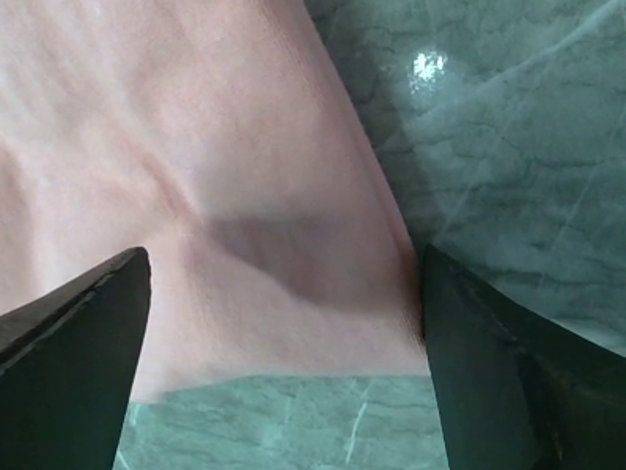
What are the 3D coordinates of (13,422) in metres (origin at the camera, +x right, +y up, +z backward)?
(-0.040, -0.025, -0.083)

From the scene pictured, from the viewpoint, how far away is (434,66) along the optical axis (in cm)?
12.6

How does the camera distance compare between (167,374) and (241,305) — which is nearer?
(241,305)

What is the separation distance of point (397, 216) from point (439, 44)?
4.2 centimetres

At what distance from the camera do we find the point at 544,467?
7.4 centimetres

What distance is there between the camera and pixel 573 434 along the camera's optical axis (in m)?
0.07

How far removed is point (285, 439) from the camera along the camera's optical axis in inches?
8.42

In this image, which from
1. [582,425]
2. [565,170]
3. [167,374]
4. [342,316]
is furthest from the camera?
[167,374]

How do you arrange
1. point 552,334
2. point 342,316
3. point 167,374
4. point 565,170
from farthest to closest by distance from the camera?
point 167,374 > point 342,316 > point 565,170 > point 552,334

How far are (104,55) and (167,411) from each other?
5.64 inches

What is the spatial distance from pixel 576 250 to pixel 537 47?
0.150ft

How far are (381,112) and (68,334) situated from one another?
78 mm

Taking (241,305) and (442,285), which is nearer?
(442,285)

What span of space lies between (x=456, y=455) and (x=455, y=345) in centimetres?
2.0

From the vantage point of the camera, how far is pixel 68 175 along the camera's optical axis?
16.7 centimetres

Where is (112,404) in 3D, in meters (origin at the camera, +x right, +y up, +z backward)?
(-0.040, -0.033, -0.124)

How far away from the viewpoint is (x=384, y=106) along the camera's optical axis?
0.14m

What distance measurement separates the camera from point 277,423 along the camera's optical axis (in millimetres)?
211

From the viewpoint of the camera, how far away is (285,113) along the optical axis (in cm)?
12.9

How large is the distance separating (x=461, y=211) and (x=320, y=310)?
0.138ft

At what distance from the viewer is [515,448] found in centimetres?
8.4

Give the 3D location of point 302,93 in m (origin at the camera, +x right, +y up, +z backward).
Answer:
(-0.002, 0.029, -0.127)

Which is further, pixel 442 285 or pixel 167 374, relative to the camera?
pixel 167 374
